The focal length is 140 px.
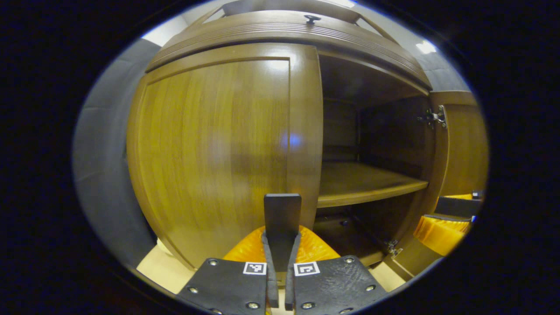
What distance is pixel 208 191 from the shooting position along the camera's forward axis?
0.14 m

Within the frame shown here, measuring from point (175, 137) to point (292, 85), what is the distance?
0.15m

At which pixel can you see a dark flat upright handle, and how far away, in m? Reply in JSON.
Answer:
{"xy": [282, 210], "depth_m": 0.108}

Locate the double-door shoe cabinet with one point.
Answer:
[280, 30]

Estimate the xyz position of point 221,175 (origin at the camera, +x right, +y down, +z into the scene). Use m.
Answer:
(-0.064, 0.020, 0.141)

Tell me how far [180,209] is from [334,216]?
598 mm

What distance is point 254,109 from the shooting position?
134 millimetres

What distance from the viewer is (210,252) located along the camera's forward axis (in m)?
0.16

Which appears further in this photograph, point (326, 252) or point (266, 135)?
point (266, 135)

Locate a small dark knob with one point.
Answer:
[313,19]

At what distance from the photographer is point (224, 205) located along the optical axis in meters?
0.15

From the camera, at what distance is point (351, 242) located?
361 mm

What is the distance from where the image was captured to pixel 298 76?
12.5 cm

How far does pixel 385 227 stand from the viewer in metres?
0.29

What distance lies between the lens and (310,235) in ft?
0.35

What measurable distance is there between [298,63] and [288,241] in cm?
21.1

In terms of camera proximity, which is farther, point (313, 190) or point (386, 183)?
point (386, 183)

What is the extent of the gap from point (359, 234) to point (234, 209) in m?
0.49

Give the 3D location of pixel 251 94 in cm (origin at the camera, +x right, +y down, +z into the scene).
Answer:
(-3.0, -7.8, 13.1)
